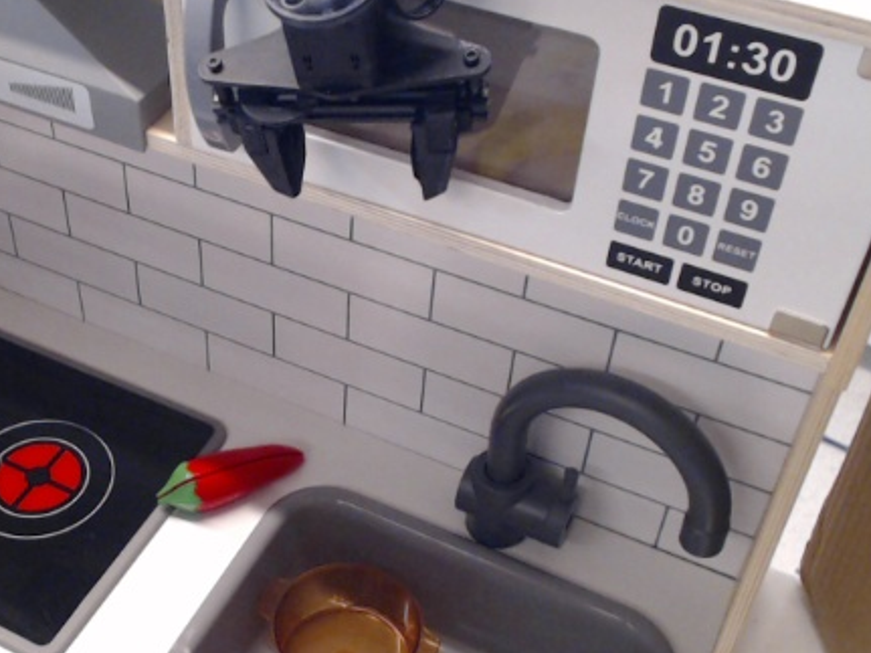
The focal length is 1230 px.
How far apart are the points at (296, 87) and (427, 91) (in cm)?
4.9
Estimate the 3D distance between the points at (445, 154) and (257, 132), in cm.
7.0
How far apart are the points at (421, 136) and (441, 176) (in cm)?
2.7
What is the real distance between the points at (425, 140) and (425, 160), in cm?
1.3
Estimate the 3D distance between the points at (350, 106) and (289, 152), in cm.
3.9
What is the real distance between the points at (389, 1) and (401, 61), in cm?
2.7
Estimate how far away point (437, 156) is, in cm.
45.1
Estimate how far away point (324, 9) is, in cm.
38.8
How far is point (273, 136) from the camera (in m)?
0.455
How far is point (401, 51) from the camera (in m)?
0.432
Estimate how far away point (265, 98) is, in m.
0.453
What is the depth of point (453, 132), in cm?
43.9
